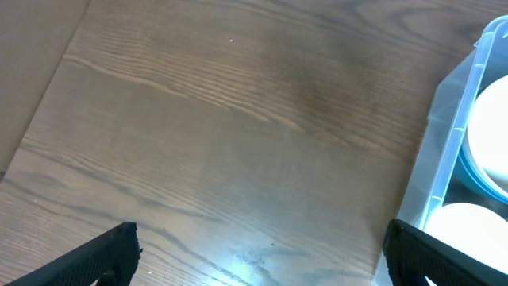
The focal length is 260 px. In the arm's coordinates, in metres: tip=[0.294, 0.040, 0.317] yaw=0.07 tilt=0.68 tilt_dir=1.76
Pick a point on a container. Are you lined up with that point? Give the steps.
Container: pixel (448, 143)
Where the gripper would land, going straight down: (274, 208)
Offset right in the image ≈ 0.187 m
Offset up in the image ≈ 0.072 m
Image right, in the arm's axes = (cos(yaw), sin(yaw)) = (cos(0.07), sin(0.07)) = (0.998, 0.070)
Image up, in the arm's axes = (-sin(yaw), cos(yaw)) = (-0.070, 0.998)
Move = offset right × image right + offset up × image up = 0.187 × (0.998, 0.070) + 0.072 × (-0.070, 0.998) = (0.182, 0.085) m
Goal = tip + move = (0.294, 0.040) + (0.182, 0.085) = (0.476, 0.125) m
Length of the move = √(0.182² + 0.085²) = 0.201 m
Lined up (within 0.02 m)? 0.201 ≥ 0.02, so no
